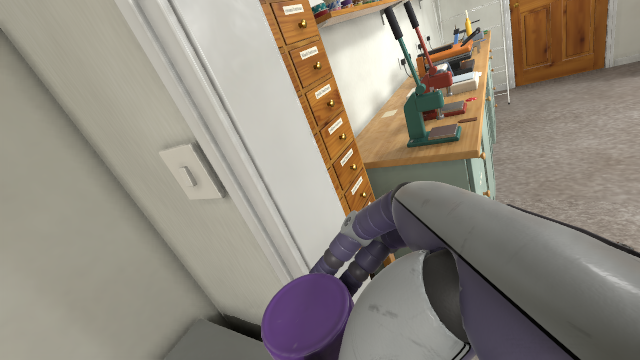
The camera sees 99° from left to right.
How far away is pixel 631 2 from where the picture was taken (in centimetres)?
267.8

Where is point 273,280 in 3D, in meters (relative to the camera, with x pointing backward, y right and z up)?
(-0.466, -0.079, -0.171)

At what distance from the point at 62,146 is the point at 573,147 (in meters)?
2.814

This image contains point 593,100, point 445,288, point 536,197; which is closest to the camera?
point 445,288

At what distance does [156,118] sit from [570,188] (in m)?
2.230

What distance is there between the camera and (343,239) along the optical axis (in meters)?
0.175

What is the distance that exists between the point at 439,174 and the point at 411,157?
0.384ft

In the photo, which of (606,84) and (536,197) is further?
(606,84)

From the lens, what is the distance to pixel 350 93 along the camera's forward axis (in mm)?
1388

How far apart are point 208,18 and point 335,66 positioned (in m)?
1.084

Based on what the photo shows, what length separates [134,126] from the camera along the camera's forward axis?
40.5 centimetres

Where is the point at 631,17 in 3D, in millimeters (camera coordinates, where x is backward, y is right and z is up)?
(-2729, 3101, 1618)

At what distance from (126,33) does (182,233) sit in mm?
363

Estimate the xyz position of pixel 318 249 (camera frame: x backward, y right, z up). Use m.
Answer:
(-0.407, -0.002, -0.103)

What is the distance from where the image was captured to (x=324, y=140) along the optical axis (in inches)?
30.34

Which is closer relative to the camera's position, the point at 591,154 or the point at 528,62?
the point at 591,154

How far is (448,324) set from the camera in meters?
0.070

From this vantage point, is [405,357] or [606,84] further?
[606,84]

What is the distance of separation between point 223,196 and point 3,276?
0.371 metres

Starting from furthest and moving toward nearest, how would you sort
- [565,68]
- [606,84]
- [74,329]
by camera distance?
[565,68]
[606,84]
[74,329]

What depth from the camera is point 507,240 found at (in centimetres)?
6.4

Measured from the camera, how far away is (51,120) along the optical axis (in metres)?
0.473

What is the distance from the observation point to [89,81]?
39.5 centimetres
